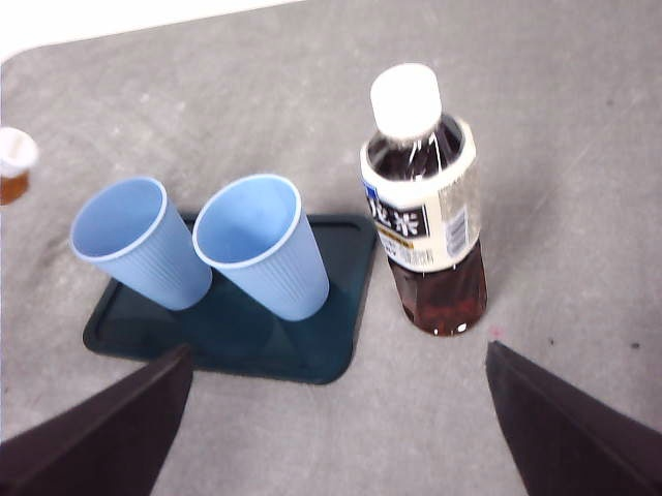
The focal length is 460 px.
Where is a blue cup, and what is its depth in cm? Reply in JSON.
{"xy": [129, 231], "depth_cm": 40.3}
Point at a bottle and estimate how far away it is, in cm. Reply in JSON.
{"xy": [419, 173], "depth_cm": 22.4}
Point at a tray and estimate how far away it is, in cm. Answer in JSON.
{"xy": [235, 336], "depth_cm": 40.2}
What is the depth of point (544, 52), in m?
0.50
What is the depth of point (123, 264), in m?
0.35
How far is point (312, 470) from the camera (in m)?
0.33
